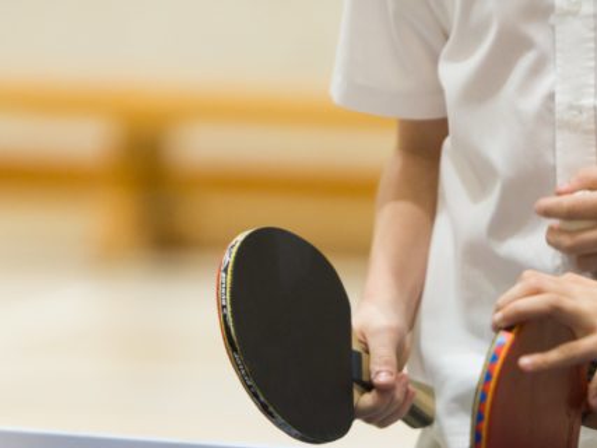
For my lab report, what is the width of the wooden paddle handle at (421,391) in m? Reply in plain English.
Just about 0.03 metres.
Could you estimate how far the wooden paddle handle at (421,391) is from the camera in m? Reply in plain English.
Estimated at 1.81 metres.
